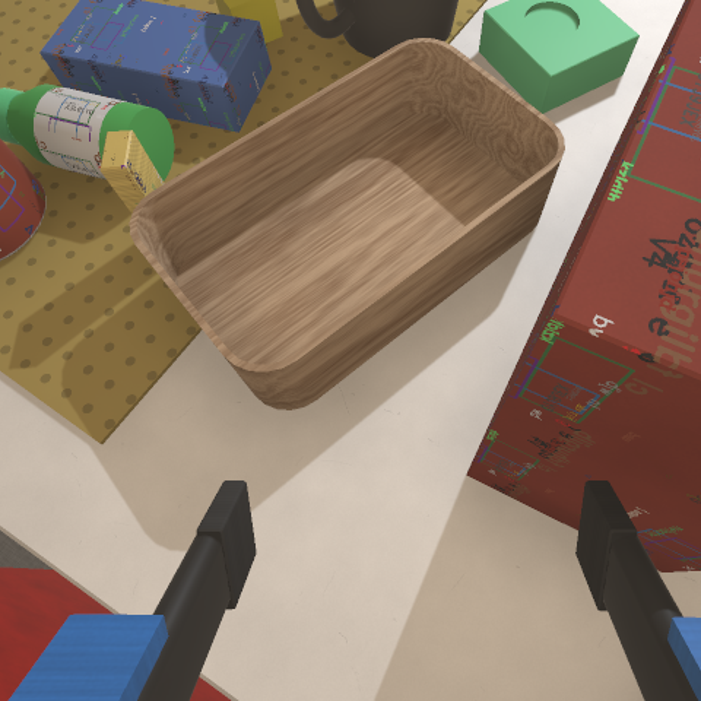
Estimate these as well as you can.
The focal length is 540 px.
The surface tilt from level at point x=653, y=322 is 0 deg.
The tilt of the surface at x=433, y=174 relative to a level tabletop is 0 deg.
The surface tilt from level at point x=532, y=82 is 90 deg.
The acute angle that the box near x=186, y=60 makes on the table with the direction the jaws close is 15 deg.
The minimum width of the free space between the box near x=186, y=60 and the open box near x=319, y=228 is 6cm.
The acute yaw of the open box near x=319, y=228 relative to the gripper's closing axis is 41 deg.
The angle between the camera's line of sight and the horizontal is 66 deg.
